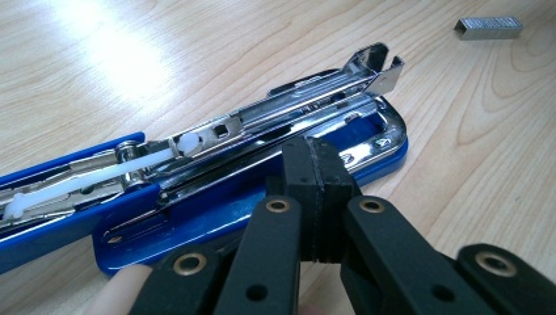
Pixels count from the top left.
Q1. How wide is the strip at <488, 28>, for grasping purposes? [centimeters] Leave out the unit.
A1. 1.3

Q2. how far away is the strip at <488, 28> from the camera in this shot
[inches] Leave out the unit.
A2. 7.0

